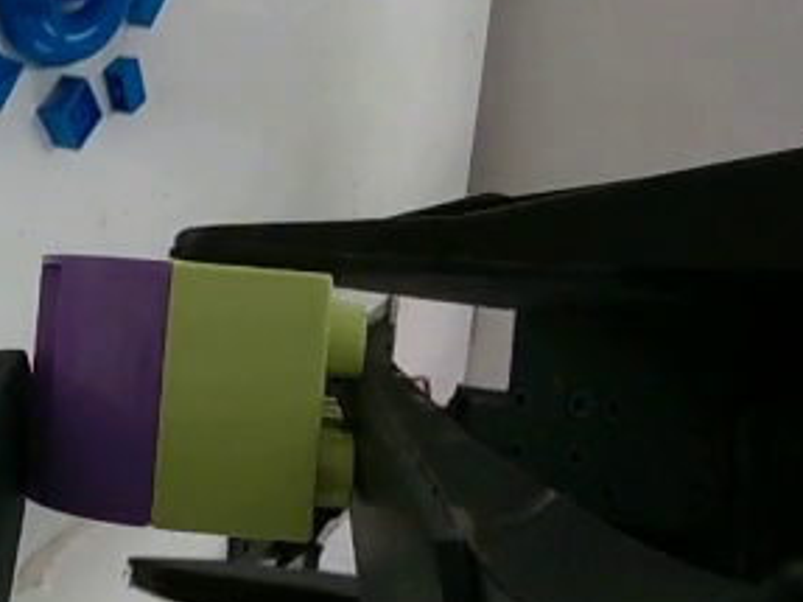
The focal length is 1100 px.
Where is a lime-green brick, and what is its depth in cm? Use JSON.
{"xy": [250, 343], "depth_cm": 13.2}
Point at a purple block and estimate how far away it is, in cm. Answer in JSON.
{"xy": [102, 323], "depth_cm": 13.5}
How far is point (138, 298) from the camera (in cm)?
13.4
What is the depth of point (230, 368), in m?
0.132
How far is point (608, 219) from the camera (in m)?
0.165
